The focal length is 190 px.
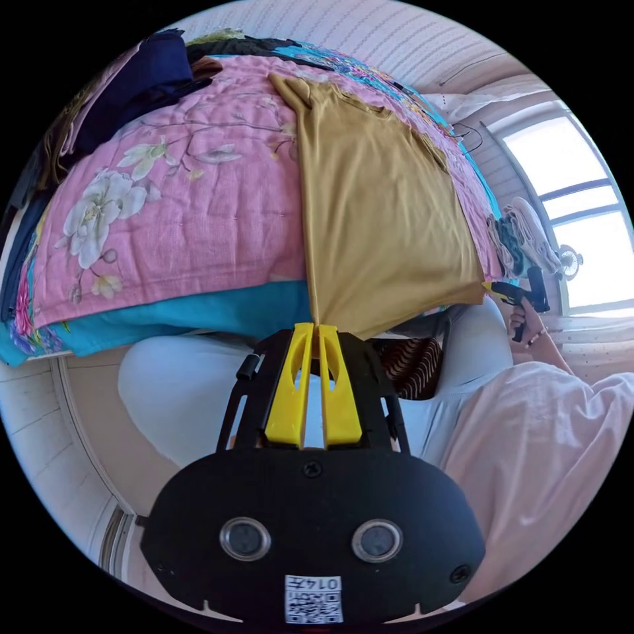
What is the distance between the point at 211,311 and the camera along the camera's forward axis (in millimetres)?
199

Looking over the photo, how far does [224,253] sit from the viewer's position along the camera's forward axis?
0.179 m

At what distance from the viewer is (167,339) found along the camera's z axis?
189mm

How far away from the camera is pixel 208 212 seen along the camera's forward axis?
16.3cm

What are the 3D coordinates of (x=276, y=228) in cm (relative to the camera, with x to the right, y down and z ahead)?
(-4.9, -11.0, 19.7)

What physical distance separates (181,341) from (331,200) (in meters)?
0.271

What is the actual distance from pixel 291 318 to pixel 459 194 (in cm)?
69.1

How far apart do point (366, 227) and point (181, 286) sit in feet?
0.835

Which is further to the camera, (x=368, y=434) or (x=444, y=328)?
(x=444, y=328)

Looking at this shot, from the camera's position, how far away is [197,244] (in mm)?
164

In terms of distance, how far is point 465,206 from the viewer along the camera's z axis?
1.428ft

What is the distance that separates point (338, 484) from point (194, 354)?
21.5 centimetres

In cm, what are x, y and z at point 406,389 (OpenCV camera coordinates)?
(18.5, 13.8, 35.0)

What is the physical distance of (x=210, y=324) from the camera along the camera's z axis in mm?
203

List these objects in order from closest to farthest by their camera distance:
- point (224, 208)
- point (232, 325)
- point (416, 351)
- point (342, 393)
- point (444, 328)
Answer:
point (342, 393)
point (224, 208)
point (232, 325)
point (416, 351)
point (444, 328)

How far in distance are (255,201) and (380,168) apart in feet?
0.851

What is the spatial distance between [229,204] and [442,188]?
1.794ft

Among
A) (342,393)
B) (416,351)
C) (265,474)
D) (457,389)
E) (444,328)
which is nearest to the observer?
(265,474)

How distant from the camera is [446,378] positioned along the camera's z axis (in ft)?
1.118

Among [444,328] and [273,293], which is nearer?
[273,293]

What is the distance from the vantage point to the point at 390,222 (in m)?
0.266

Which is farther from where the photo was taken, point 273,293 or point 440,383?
point 440,383

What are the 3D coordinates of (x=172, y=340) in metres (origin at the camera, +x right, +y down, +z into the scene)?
(-0.184, 0.021, 0.191)
